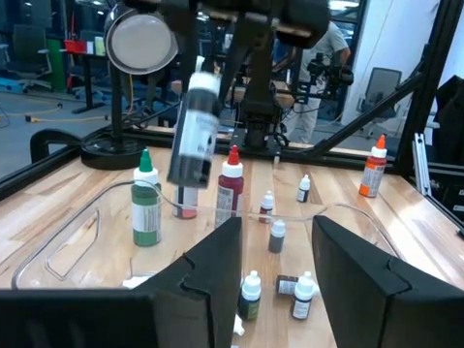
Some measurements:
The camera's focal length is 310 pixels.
L/R of the green bottle w.r.t. gripper: Left
the white cap at pixel (252, 290) distance (gripper tips): 20.7 cm
forward gap from the jaw tips along the gripper's axis to the green bottle: 24.2 cm
